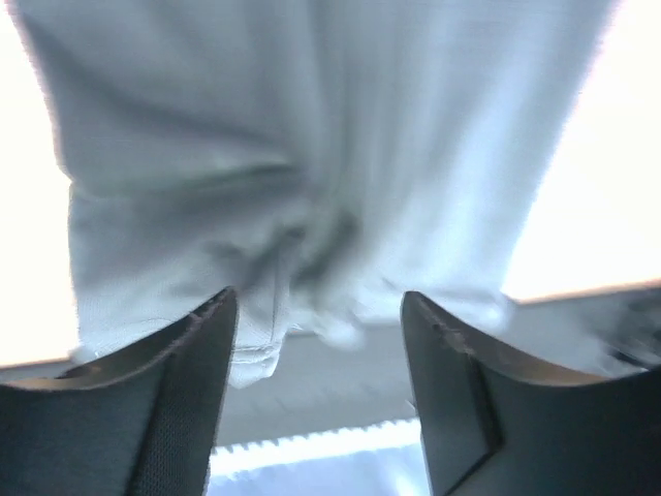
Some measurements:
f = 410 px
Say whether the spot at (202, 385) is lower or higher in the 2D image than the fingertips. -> lower
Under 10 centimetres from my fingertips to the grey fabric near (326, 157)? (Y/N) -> Y
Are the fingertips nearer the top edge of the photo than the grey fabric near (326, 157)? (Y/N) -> N
